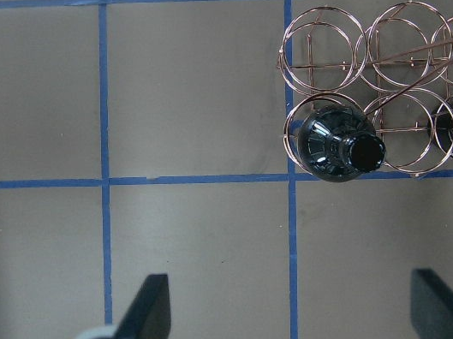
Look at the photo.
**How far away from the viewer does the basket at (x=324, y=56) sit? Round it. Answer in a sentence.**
Relative to the camera, the basket at (x=324, y=56) sits at a depth of 20 inches.

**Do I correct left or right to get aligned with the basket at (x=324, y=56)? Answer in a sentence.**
Relative to the gripper, the basket at (x=324, y=56) is on the right.

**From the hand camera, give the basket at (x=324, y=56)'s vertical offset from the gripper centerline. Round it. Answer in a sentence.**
To bring the jaws onto the basket at (x=324, y=56) vertically in the wrist view, the gripper should travel 5 inches up.

